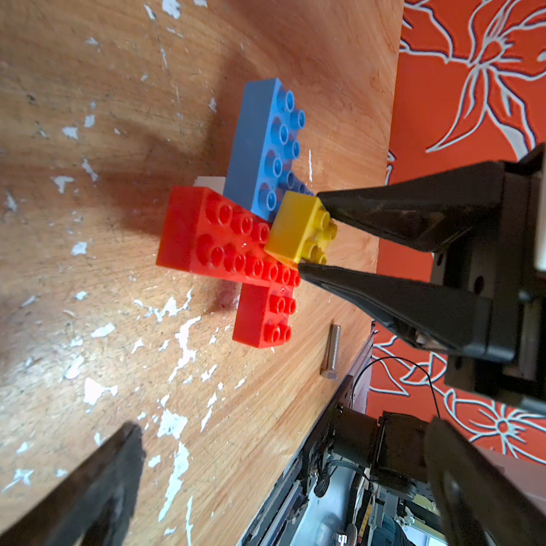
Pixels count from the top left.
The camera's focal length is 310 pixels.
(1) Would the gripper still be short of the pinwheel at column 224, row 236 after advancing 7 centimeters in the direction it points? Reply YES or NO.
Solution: NO
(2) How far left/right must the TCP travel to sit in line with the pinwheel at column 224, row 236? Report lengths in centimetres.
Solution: Something like 2.1 centimeters left.
